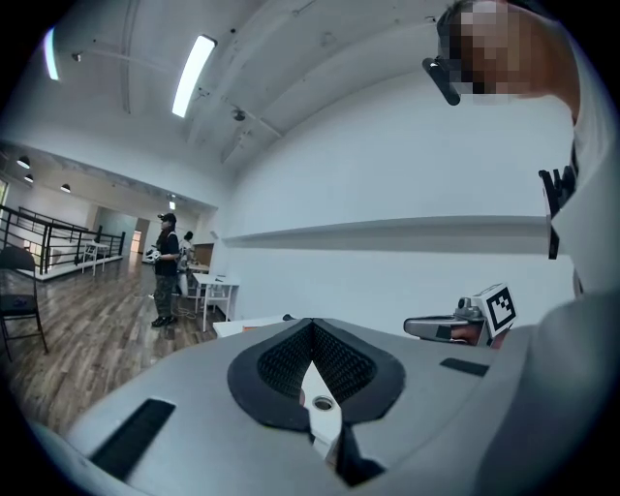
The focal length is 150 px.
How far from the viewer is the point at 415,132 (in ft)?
2.323

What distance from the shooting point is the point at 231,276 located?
7.821 ft

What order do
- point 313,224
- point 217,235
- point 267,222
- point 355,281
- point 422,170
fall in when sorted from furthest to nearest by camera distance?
point 217,235, point 267,222, point 313,224, point 355,281, point 422,170

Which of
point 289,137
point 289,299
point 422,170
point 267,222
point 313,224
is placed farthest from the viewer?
point 289,137

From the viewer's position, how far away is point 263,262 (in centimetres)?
175.7

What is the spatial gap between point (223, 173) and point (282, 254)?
262.5 cm

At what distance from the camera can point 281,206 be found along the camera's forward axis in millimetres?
1466

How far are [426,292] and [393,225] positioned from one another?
0.445 meters

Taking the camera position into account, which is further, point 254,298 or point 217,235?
point 217,235

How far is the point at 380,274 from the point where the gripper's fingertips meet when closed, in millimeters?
899

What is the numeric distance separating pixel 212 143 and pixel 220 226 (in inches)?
68.30

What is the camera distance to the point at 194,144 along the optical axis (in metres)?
2.166

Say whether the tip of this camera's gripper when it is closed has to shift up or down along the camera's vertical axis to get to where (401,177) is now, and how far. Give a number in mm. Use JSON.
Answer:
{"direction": "up", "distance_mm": 475}

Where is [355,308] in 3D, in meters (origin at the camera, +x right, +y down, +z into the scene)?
(0.302, 0.419, 0.950)

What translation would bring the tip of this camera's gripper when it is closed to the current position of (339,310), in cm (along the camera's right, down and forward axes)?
(20.0, 40.7, 91.0)

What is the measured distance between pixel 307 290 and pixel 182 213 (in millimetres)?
6835

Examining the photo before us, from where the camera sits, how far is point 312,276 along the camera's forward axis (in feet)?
4.067

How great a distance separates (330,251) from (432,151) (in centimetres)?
98.7

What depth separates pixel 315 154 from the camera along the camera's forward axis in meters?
1.298

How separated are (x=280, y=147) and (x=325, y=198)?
138.9 centimetres

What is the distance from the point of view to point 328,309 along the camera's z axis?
1.078 meters

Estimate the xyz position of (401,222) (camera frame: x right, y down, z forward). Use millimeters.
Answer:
(527, -151, 773)

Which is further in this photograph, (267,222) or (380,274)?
(267,222)

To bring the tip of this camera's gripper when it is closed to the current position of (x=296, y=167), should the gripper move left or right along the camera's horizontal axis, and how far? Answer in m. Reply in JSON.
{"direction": "left", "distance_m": 0.161}

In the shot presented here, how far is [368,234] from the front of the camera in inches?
38.82

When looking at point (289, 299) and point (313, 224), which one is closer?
point (313, 224)

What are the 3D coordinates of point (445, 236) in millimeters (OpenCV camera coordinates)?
(771, -64, 672)
